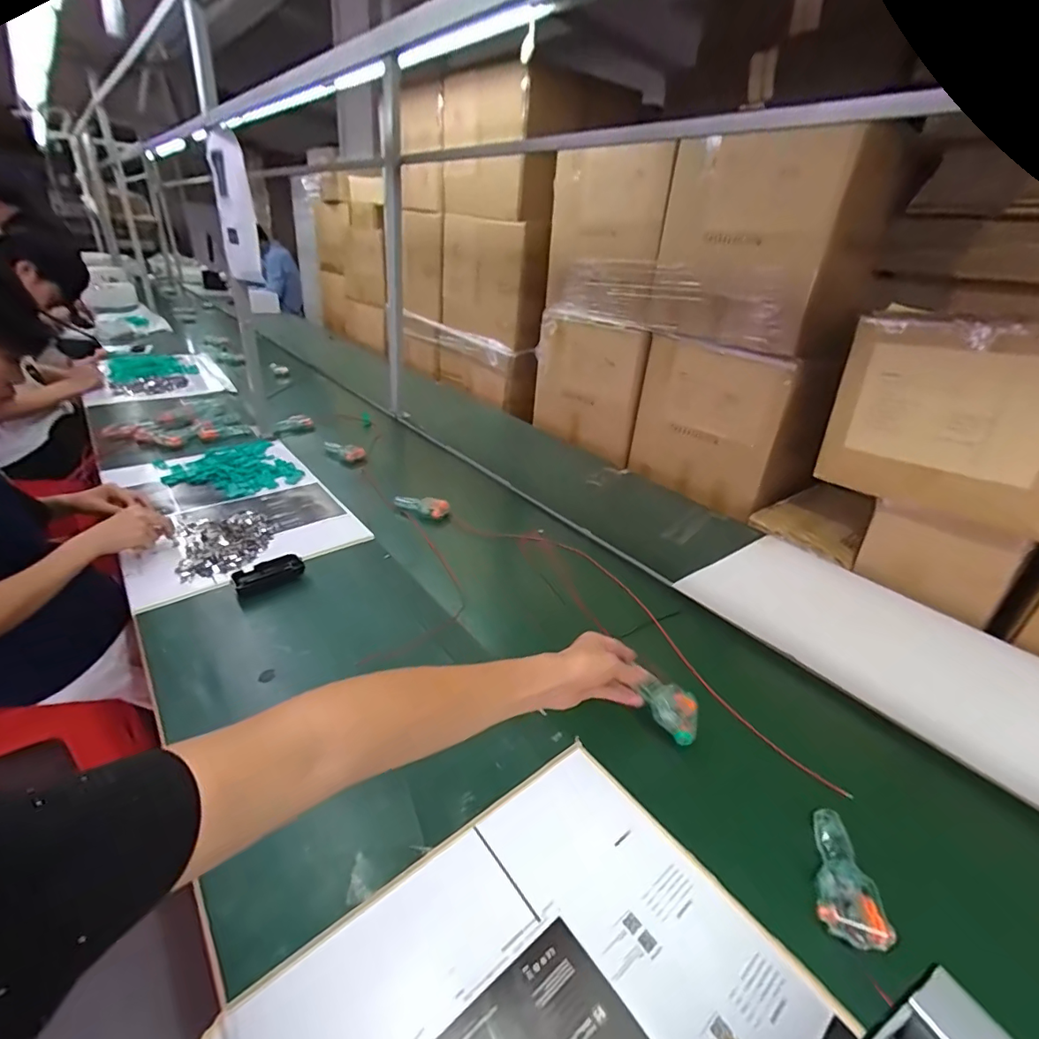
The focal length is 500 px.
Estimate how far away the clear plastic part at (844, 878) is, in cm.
50.7
